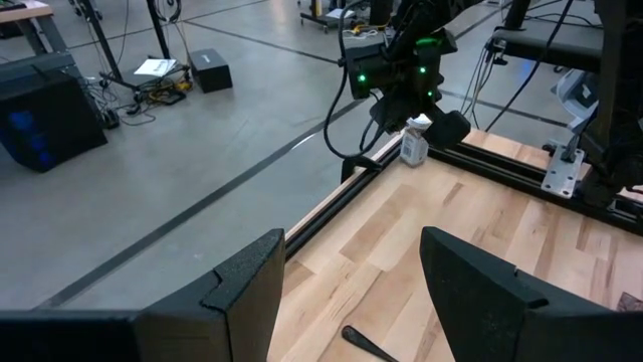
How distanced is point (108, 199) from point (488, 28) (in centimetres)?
479.2

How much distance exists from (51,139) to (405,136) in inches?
97.22

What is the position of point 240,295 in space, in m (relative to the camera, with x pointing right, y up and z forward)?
(-0.017, -0.022, 0.065)

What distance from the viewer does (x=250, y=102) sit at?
2875mm

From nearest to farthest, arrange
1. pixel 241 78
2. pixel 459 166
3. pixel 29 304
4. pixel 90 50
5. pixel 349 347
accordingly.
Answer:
pixel 349 347 < pixel 459 166 < pixel 29 304 < pixel 241 78 < pixel 90 50

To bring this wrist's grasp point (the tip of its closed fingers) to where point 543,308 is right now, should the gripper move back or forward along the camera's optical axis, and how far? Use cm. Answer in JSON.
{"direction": "back", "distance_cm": 5.2}

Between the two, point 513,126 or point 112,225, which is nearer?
point 112,225

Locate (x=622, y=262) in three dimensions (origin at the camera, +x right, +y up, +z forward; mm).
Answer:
(468, -123, 505)

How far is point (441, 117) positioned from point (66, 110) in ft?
8.347

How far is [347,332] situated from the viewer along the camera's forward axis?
1.410 ft

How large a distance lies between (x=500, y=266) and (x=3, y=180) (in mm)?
2947

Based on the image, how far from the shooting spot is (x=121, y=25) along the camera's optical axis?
13.911 ft

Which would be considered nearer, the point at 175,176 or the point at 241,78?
the point at 175,176

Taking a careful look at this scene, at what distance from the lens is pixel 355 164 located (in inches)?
26.57

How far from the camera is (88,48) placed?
369.5cm

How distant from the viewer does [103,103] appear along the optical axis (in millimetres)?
2671

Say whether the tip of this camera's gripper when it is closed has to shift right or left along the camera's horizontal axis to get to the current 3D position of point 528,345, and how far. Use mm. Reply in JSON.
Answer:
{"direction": "right", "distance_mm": 27}

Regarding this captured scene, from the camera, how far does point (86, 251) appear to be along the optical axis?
164.2 cm

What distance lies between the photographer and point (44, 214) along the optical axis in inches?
72.98

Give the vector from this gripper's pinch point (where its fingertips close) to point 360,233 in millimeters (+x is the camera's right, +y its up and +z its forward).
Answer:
(52, -66, 453)

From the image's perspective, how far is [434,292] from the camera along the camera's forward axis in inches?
3.75

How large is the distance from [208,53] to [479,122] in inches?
102.35

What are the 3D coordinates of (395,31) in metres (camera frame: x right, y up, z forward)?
(0.096, 0.205, 0.436)

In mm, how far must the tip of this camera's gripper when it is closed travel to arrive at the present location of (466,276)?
40

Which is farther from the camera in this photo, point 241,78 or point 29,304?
point 241,78

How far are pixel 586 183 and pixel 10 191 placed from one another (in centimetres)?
282.9

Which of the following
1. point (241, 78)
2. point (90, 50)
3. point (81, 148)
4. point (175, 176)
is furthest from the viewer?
point (90, 50)
